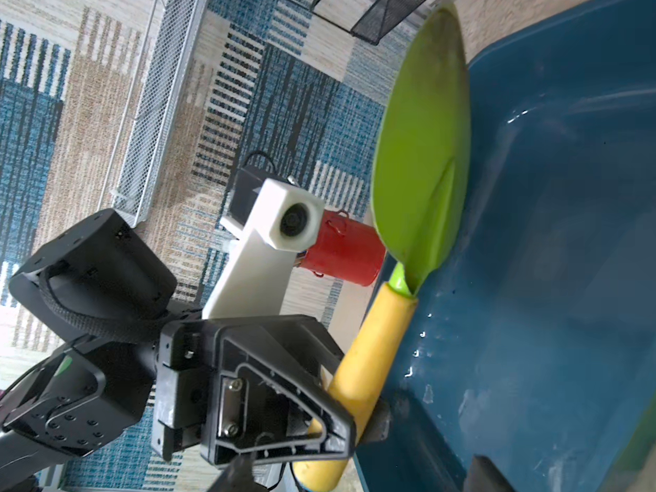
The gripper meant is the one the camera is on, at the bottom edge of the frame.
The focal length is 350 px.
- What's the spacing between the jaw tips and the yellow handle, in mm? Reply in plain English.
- Distance is 71 mm.
